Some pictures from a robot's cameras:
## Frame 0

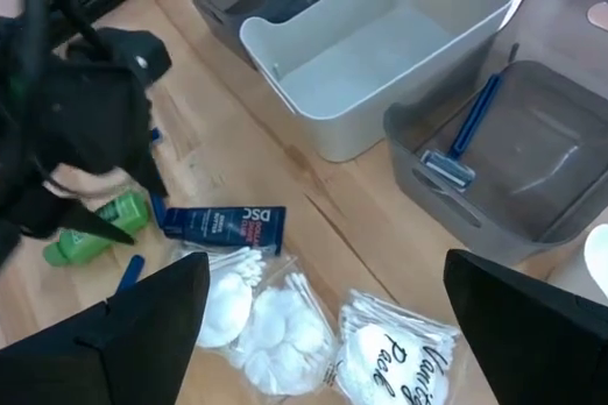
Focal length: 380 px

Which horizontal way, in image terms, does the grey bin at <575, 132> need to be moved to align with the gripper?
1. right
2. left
2
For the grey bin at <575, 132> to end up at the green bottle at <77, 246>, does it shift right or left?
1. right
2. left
2
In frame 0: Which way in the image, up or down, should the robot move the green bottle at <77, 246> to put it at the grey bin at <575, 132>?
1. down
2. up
2
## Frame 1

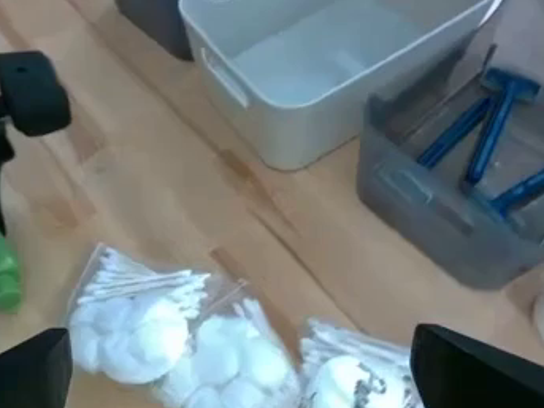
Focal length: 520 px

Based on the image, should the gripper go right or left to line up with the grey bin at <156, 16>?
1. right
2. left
2
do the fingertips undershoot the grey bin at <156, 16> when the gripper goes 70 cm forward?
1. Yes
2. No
2
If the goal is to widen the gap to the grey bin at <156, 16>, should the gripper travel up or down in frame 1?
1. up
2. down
2
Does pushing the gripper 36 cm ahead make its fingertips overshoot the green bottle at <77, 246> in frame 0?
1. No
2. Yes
2
